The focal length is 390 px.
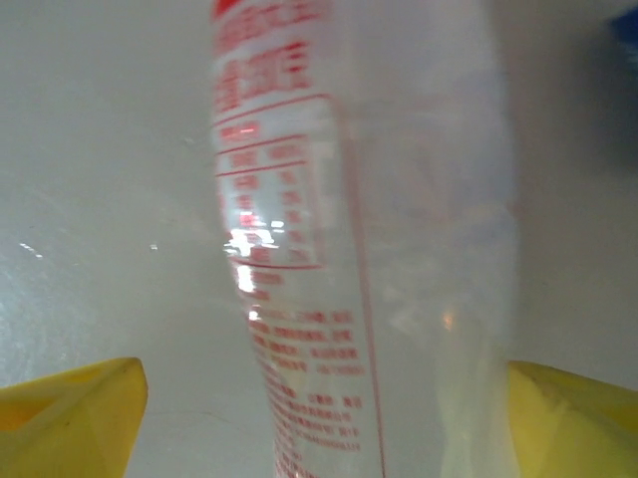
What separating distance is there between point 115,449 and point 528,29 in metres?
0.129

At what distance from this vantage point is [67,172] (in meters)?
0.118

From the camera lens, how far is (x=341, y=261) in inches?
4.13

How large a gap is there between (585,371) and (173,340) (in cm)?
12.8

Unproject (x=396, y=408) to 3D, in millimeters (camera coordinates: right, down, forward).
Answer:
(24, 53, 120)

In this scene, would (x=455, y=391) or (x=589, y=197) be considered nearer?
(x=589, y=197)

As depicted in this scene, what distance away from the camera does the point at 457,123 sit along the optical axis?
9.5 centimetres

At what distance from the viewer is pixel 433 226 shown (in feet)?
0.333

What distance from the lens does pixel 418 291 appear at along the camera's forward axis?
0.352 ft

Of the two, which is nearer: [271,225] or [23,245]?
[271,225]

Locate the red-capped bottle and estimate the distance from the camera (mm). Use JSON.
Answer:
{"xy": [339, 249], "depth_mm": 104}

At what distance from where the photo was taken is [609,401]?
0.234ft

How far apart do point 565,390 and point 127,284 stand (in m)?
0.123

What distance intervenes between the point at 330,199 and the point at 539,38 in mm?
60

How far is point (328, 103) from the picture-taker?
0.094m

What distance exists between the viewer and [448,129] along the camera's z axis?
0.095 meters

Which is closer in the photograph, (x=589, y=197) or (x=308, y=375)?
(x=589, y=197)

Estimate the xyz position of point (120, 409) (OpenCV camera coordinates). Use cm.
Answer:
(-4.2, 3.7, 8.3)
